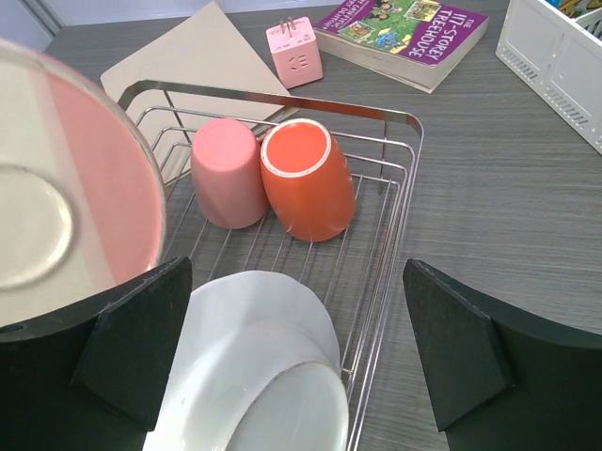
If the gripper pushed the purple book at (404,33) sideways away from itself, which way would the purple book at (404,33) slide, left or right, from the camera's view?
right
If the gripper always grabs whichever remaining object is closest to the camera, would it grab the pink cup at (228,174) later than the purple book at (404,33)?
no
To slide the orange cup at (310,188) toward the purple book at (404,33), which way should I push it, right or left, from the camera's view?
right
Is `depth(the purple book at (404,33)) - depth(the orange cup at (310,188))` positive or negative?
positive
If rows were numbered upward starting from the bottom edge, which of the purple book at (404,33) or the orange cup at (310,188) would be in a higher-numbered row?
the purple book
